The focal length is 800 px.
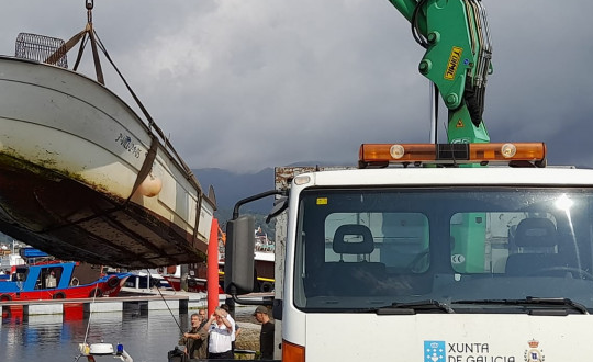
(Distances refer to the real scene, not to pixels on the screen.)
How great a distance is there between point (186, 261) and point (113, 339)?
15960 millimetres

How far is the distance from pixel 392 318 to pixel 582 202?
4.32 ft

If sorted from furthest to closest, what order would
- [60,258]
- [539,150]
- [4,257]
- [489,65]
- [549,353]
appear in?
[4,257] → [60,258] → [489,65] → [539,150] → [549,353]

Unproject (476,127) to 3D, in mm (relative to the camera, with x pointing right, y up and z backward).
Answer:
(1796, 534, -8069)

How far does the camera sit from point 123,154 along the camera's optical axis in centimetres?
1048

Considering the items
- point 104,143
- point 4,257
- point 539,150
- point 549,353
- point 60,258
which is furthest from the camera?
point 4,257

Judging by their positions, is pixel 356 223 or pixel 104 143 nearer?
pixel 356 223

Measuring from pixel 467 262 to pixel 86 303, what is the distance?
118 feet

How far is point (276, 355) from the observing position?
760 centimetres

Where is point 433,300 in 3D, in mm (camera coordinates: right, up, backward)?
(732, -638, -4348)

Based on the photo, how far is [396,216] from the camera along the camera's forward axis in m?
4.69

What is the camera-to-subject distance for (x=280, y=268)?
711cm

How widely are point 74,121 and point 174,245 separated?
3415mm

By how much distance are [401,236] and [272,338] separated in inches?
228

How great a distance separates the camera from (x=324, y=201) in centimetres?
471

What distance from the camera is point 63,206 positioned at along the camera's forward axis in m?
10.4

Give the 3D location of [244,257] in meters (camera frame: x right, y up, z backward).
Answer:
(-0.31, -0.45, -4.76)

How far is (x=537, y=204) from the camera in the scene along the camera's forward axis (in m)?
4.60

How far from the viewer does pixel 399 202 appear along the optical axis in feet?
15.4

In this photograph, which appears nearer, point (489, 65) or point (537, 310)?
point (537, 310)

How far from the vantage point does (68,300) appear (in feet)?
125

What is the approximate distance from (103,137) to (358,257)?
630 centimetres

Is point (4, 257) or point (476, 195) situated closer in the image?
point (476, 195)
